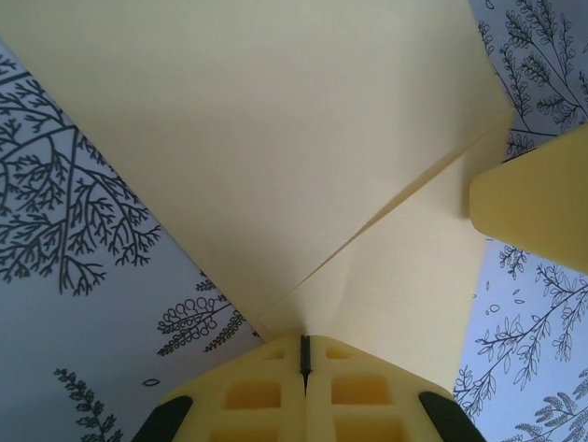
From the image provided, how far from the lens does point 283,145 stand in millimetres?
91

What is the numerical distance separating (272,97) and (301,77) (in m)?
0.010

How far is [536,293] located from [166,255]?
13.8cm

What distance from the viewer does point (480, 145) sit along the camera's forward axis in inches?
4.79

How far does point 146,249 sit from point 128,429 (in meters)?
0.040

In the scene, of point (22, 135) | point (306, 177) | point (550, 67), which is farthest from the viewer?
point (550, 67)

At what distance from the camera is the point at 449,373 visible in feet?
0.399

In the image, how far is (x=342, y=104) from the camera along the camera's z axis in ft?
0.321

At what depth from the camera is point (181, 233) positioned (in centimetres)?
8.2

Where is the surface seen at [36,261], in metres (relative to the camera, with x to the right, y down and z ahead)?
(-0.050, 0.008, 0.071)

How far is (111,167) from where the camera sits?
0.076 meters

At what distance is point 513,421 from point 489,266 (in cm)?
6.5

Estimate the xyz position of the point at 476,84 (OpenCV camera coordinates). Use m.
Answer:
(0.061, -0.046, 0.120)

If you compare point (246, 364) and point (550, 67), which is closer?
point (246, 364)

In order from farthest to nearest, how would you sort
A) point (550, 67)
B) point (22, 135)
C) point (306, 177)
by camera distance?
point (550, 67), point (306, 177), point (22, 135)

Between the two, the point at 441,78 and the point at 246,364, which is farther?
the point at 441,78

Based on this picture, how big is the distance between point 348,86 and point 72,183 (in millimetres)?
71

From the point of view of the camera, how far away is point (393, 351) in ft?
0.362

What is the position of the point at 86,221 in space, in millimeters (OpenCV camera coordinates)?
(-43, 0, 74)

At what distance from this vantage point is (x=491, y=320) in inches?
5.10

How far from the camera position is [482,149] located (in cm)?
12.2

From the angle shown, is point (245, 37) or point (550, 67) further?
point (550, 67)

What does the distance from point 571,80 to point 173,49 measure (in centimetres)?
15.2
